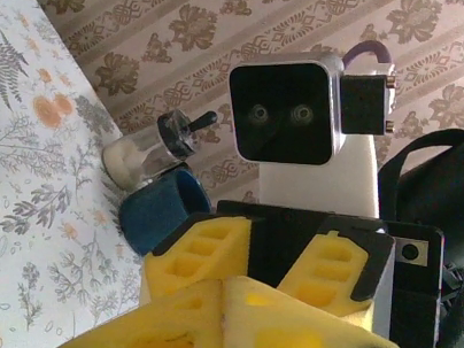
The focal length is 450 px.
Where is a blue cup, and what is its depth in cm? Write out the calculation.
Location: (156, 208)
Endpoints: (124, 234), (200, 183)
Size in pixels = √((200 - 124)² + (234 - 183)²) = 92 px
Actual size ≈ 11.4 cm
Distance from the camera = focal length · actual size / size in pixels = 450 · 11.4 / 92 = 55.8 cm
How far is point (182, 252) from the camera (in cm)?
14.7
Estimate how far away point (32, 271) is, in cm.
37.3
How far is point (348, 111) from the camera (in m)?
0.171
